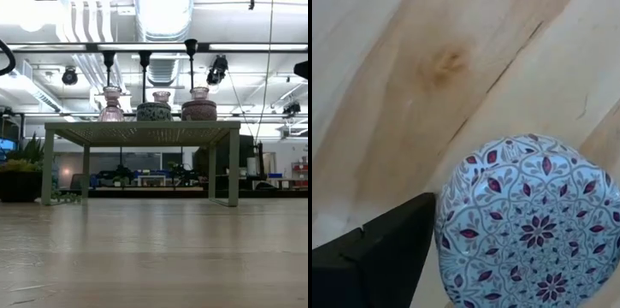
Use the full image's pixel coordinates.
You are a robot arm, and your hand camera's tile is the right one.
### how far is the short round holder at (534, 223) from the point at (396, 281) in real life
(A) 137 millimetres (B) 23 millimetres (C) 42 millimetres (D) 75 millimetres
C

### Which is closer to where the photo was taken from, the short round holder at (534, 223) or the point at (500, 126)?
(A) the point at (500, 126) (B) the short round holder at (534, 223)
B

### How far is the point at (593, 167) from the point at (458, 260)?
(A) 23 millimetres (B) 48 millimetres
B

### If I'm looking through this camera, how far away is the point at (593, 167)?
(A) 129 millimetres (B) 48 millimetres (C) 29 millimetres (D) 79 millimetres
D

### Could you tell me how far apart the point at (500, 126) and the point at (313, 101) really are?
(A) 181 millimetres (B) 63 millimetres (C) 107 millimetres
B

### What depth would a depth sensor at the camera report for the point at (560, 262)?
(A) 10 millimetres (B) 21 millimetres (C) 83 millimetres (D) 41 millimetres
C

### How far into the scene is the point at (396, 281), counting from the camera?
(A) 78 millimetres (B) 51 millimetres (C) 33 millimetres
A

